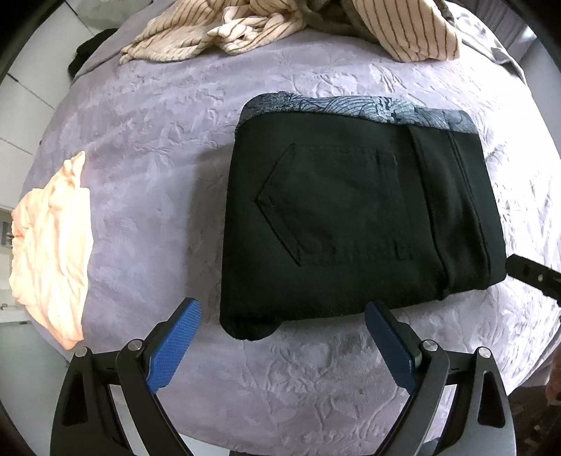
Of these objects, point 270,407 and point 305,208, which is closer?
point 305,208

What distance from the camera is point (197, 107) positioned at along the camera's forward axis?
236 millimetres

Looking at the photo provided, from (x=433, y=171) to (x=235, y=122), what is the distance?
219 millimetres

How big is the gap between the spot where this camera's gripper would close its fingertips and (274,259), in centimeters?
2.8

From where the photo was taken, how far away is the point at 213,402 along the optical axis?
187 millimetres

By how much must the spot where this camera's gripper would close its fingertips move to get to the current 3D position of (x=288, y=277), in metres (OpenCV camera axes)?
(0.004, -0.009, 0.016)

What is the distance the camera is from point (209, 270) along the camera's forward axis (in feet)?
0.68

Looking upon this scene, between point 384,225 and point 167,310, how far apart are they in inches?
8.95

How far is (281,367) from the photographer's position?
18.7 centimetres

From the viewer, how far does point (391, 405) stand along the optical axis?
16.4cm

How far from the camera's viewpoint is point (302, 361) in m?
0.19

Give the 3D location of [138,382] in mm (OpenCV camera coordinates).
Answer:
(-46, 46, 47)

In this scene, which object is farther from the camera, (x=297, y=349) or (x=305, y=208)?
(x=297, y=349)

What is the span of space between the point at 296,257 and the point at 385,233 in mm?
70

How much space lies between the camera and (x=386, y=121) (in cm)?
16.5

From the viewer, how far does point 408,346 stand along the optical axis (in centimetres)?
6.7

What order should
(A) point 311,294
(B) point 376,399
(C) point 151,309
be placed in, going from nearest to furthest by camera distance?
(A) point 311,294
(B) point 376,399
(C) point 151,309

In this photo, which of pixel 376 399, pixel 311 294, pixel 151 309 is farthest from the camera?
pixel 151 309

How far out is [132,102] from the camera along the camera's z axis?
25.7cm

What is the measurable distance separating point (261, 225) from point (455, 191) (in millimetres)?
174

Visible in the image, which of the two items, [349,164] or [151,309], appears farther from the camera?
[151,309]

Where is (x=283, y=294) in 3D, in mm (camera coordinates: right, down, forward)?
(1, 38, 146)

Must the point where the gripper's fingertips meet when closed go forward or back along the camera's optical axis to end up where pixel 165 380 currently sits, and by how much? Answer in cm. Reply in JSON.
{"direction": "back", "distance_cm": 6.7}

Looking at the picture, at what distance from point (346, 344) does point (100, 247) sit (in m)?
0.33

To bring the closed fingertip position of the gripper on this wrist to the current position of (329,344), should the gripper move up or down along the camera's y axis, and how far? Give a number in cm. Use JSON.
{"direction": "down", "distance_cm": 6.4}

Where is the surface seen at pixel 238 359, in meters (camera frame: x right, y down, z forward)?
(-0.044, 0.120, 0.192)

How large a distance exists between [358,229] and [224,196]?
5.46 inches
